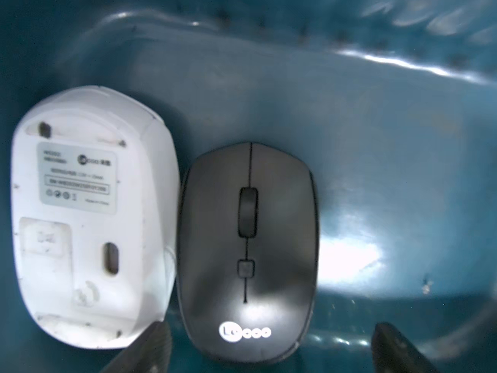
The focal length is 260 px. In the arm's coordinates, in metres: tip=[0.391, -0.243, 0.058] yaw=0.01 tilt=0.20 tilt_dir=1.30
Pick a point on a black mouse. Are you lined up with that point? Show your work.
Black mouse: pixel (249, 216)
Spot straight below the gripper: (274, 334)
Error right in the image ~ -0.009 m
Error up in the image ~ 0.041 m
Image right, in the arm's axes = (cos(yaw), sin(yaw)) = (cos(0.01), sin(0.01)) = (1.000, 0.010)
Image up, in the arm's axes = (-sin(yaw), cos(yaw)) = (-0.010, 1.000)
Move = error right * image right + error up * image up = -0.009 * (1.000, 0.010) + 0.041 * (-0.010, 1.000) = (-0.009, 0.041) m
Target = tip + move = (0.391, -0.243) + (-0.009, 0.041) = (0.382, -0.202) m
Distance to move = sqrt((-0.009)**2 + 0.041**2) = 0.042 m
Lined up (within 0.02 m)? 0.042 >= 0.02, so no
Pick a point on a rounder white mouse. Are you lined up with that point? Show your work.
Rounder white mouse: pixel (94, 173)
Spot straight below the gripper: (274, 334)
Error right in the image ~ -0.055 m
Error up in the image ~ 0.058 m
Image right, in the arm's axes = (cos(yaw), sin(yaw)) = (cos(0.01), sin(0.01)) = (1.000, 0.010)
Image up, in the arm's axes = (-sin(yaw), cos(yaw)) = (-0.010, 1.000)
Move = error right * image right + error up * image up = -0.055 * (1.000, 0.010) + 0.058 * (-0.010, 1.000) = (-0.056, 0.057) m
Target = tip + move = (0.391, -0.243) + (-0.056, 0.057) = (0.335, -0.186) m
Distance to move = sqrt((-0.056)**2 + 0.057**2) = 0.080 m
Lined up (within 0.02 m)? 0.080 >= 0.02, so no
